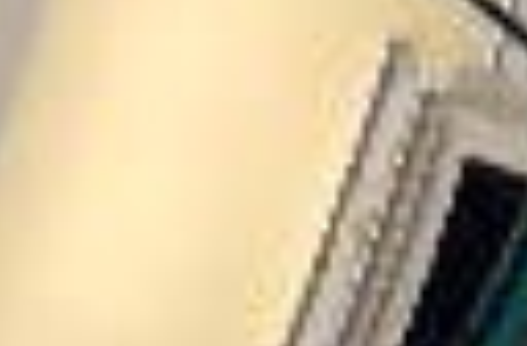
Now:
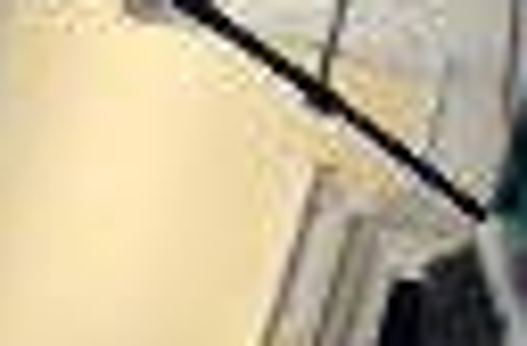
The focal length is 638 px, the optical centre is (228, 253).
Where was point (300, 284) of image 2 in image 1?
[371, 162]
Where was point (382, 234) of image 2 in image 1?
[457, 112]
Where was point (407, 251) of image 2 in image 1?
[482, 136]
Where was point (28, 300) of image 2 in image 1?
[98, 173]
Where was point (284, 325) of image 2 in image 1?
[353, 203]
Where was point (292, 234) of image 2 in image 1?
[365, 110]
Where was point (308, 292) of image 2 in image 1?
[379, 171]
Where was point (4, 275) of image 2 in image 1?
[73, 149]
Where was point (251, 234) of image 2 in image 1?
[323, 108]
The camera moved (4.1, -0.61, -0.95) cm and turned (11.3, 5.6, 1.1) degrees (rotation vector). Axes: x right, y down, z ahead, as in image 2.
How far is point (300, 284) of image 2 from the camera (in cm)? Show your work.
In image 1: (371, 162)
Lens distortion: small
With the camera's turn undone = (371, 162) rotated by (-11.3, -5.6, -1.1) degrees = (305, 287)
Disparity in x = 305 − 300 = 5 px, too small to triangulate
Estimated depth ≈ 341.8 cm
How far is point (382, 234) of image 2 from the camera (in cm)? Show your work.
In image 1: (457, 112)
Lens distortion: too large to triangulate
Estimated depth ≈ 343.6 cm
